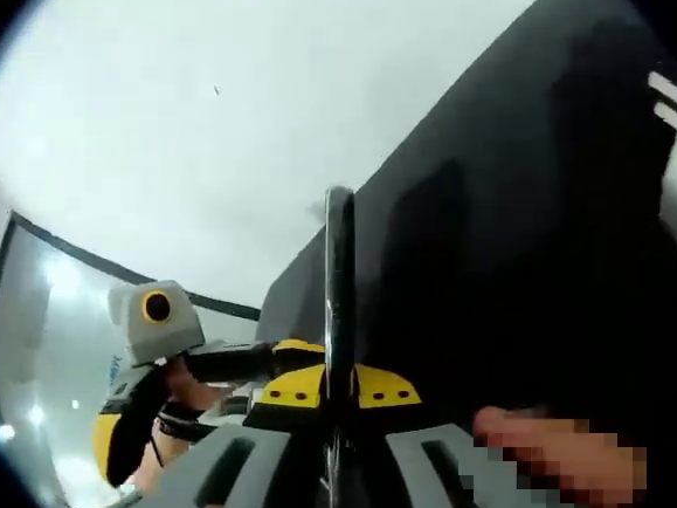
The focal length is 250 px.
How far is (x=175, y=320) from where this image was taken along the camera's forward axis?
0.157 metres

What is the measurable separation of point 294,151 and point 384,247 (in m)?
0.129

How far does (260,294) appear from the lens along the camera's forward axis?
0.707 meters

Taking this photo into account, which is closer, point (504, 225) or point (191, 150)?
point (504, 225)

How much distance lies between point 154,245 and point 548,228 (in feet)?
2.094

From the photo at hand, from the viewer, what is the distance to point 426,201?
14.3 centimetres

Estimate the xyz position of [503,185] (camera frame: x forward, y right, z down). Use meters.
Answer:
(0.090, 0.074, -0.031)

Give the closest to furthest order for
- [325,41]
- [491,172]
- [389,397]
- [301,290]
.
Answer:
[389,397], [491,172], [325,41], [301,290]

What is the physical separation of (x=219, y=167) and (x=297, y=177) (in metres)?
0.093

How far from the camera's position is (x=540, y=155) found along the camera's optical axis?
71mm

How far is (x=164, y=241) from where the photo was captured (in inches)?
17.15

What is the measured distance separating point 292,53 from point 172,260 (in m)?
0.589

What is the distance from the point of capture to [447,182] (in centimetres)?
12.7

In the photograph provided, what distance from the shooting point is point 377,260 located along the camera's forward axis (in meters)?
0.182

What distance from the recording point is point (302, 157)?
0.748 feet

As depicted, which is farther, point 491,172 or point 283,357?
point 283,357

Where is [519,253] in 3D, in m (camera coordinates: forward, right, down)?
(0.077, 0.070, 0.000)

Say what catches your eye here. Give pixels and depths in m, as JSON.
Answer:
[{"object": "phone", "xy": [340, 287], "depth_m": 0.085}, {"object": "dark table", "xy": [532, 203], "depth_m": 0.074}]
